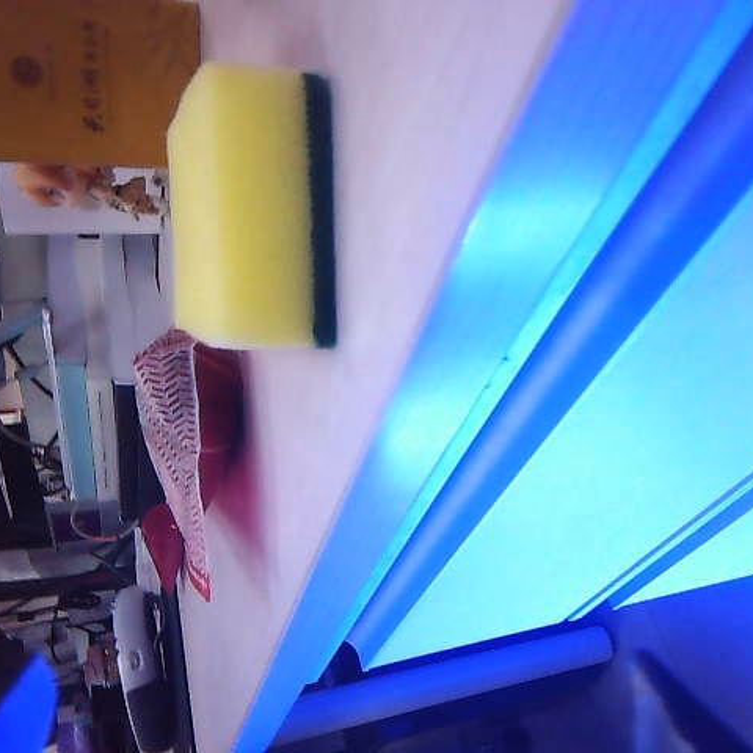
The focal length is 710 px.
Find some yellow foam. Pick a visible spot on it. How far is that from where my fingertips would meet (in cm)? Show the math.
Where the fingertips would meet: pixel (336, 652), depth: about 9.6 cm
Yellow foam: pixel (239, 129), depth: about 17.3 cm
Ahead = object depth - fingertip depth = 17.3 - 9.6 = 7.7 cm
Right of the fingertips: about -3.1 cm
Down from the fingertips: about -9.6 cm
Total distance = sqrt(ahead^2 + right^2 + down^2) = sqrt(7.7^2 + (-3.1)^2 + (-9.6)^2) = 12.7 cm
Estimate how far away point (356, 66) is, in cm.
16.5
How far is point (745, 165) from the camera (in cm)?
13.2
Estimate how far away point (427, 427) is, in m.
0.17
